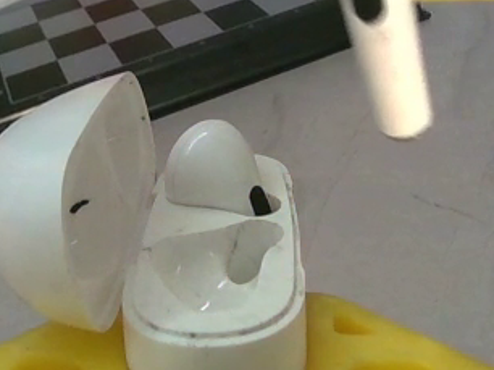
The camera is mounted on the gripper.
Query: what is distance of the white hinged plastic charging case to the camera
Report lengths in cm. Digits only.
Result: 6.7
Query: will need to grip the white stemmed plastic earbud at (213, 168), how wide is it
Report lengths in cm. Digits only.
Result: 1.2
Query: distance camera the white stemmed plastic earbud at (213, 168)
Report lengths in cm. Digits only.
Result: 8.5
